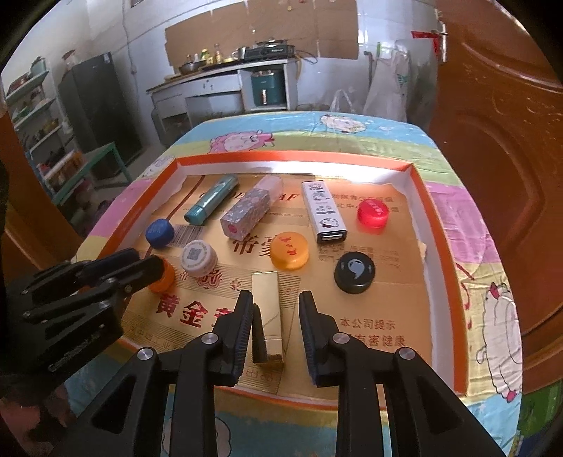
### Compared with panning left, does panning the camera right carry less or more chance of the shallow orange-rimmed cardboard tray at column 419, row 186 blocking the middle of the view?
more

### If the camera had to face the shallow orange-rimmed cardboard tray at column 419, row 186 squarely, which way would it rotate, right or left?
right

